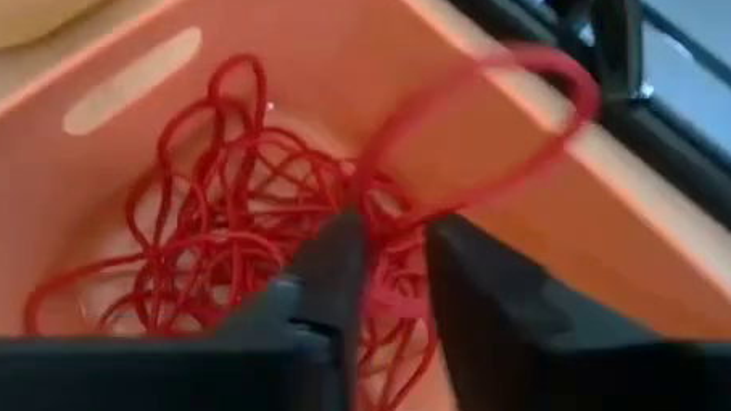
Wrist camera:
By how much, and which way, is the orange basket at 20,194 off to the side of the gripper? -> 9.7 cm to the left.
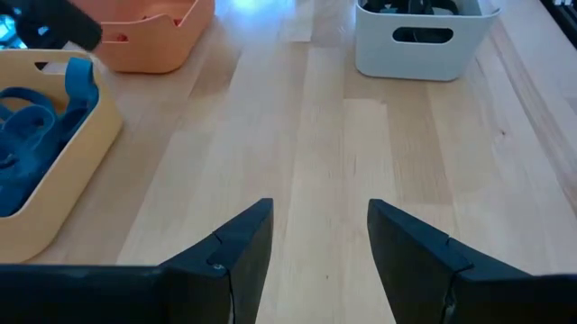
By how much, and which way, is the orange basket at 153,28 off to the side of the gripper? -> 16.6 cm to the left.
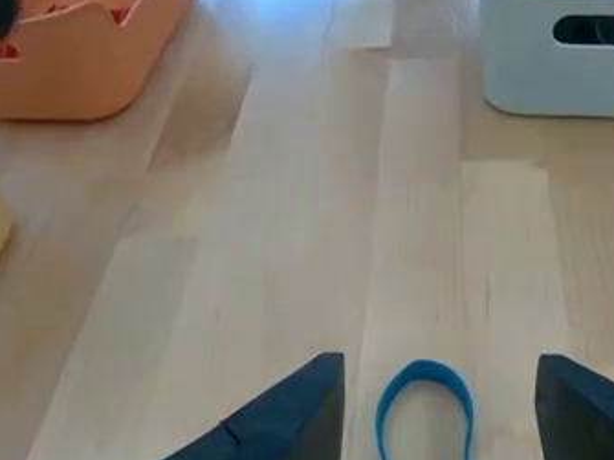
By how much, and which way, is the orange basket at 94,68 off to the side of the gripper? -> 18.3 cm to the left.
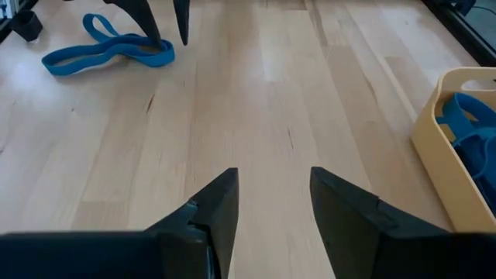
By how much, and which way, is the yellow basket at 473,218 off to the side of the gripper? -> 17.5 cm to the right.
